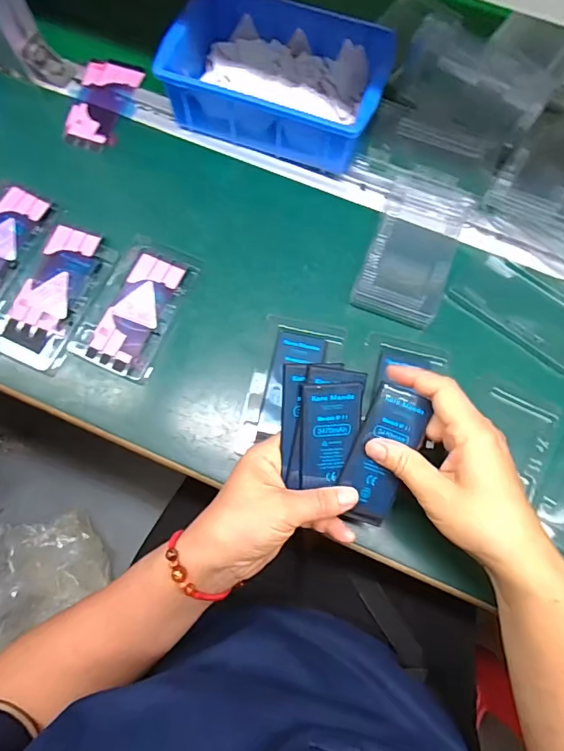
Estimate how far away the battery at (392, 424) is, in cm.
33.2
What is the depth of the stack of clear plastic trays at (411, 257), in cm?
42.4
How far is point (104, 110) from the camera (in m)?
0.484
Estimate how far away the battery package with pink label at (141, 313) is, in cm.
41.9
